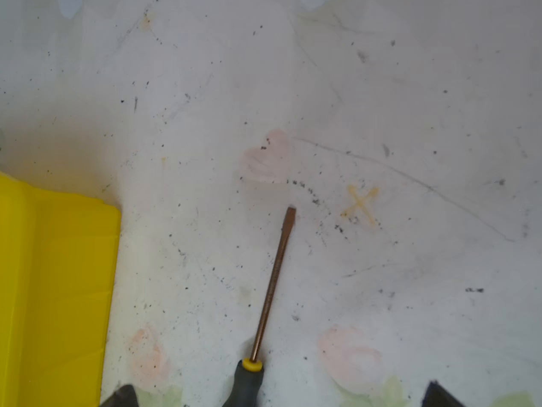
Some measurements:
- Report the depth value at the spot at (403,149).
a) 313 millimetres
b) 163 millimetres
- b
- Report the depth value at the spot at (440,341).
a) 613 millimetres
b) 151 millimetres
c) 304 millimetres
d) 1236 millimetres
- b
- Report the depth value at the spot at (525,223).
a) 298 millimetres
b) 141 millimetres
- b
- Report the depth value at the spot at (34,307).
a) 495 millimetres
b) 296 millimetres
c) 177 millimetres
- c
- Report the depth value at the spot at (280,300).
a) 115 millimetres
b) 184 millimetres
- b
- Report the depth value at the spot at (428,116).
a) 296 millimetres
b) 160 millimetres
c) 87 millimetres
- b
